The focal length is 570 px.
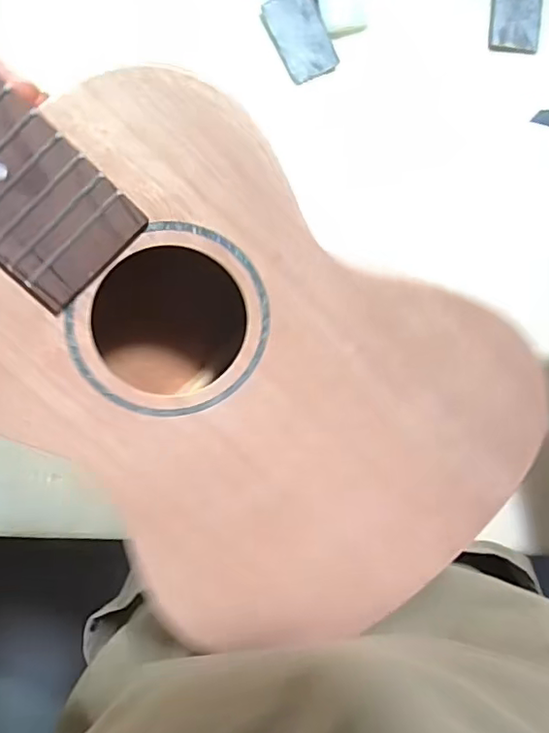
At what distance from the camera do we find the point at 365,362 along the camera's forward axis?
241mm

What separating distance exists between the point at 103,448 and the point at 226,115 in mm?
134

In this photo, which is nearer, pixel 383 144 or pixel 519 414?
pixel 519 414

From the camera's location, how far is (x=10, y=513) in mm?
461

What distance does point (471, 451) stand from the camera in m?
0.27

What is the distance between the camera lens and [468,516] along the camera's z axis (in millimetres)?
281

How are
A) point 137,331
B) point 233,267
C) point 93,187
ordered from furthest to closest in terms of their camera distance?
point 137,331 > point 233,267 > point 93,187

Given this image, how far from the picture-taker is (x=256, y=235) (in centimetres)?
21.1

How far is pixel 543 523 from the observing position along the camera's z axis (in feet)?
1.50

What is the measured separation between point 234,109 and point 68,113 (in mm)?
55

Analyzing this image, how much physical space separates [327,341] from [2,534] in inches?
14.15

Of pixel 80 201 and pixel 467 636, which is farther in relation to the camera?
pixel 467 636

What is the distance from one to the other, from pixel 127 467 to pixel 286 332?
84mm

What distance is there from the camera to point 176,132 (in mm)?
192

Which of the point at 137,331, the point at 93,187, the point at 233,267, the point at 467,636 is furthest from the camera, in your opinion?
the point at 137,331

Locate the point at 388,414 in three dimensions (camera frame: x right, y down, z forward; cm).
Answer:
(5.0, 2.1, 25.2)

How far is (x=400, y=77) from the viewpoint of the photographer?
481 millimetres

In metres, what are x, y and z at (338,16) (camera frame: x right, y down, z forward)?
(0.053, -0.291, 0.464)

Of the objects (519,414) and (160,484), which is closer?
(160,484)

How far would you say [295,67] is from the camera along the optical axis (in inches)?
18.48

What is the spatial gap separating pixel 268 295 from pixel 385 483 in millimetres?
105

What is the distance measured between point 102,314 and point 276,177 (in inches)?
4.62

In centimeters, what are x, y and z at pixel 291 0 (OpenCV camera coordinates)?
(1.4, -30.1, 45.9)
